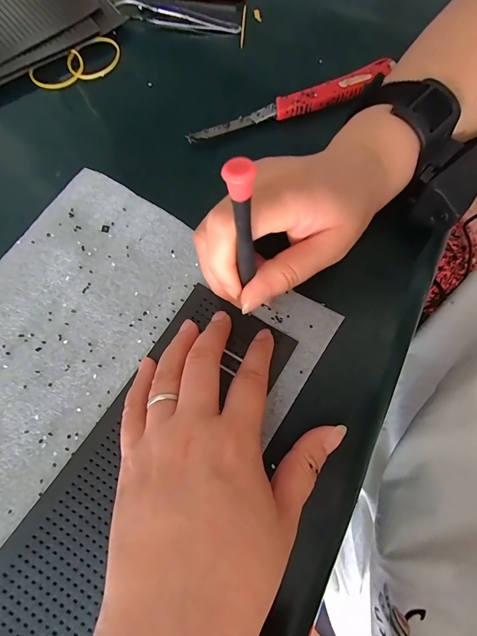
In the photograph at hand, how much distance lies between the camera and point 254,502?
0.458 feet

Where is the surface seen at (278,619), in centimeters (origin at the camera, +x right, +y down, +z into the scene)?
(2.0, 15.4, 16.9)

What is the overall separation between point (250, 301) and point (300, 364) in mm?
67

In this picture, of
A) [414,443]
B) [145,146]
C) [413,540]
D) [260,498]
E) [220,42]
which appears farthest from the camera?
[145,146]

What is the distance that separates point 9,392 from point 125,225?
137 millimetres

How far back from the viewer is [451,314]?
0.877 feet

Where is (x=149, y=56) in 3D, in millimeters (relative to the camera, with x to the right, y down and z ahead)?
(-88, -257, 325)

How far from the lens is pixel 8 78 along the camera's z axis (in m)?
0.294

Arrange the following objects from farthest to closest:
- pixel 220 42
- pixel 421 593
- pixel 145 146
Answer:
pixel 145 146, pixel 220 42, pixel 421 593

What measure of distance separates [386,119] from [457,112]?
48 millimetres

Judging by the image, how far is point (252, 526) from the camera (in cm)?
13.6

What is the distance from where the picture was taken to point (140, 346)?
225mm

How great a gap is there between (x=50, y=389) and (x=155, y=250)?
4.64 inches

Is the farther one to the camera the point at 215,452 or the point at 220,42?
the point at 220,42

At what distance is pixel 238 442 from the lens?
15.1cm

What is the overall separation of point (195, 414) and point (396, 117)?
21.2cm

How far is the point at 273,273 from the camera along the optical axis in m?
0.179

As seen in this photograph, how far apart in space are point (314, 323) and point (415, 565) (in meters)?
0.160

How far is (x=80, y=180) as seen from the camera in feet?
0.861

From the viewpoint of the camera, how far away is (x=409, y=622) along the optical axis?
0.187 m

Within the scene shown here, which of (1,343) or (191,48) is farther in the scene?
(191,48)

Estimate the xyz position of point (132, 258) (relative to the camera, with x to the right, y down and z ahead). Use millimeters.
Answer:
(-78, -43, 242)
